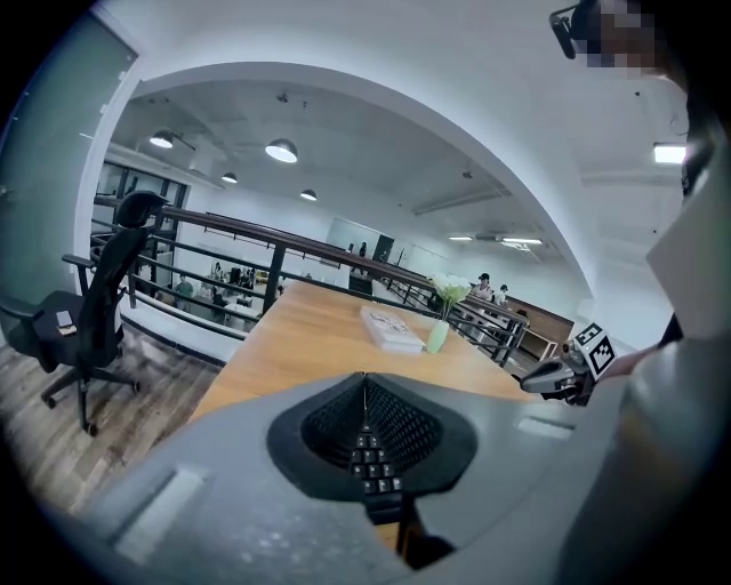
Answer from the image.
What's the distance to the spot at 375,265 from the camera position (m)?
1.071
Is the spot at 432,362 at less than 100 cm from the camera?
yes
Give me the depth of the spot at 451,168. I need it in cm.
305.7
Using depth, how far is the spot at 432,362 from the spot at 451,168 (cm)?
418.9
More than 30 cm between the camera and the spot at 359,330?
yes
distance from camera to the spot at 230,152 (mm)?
3276
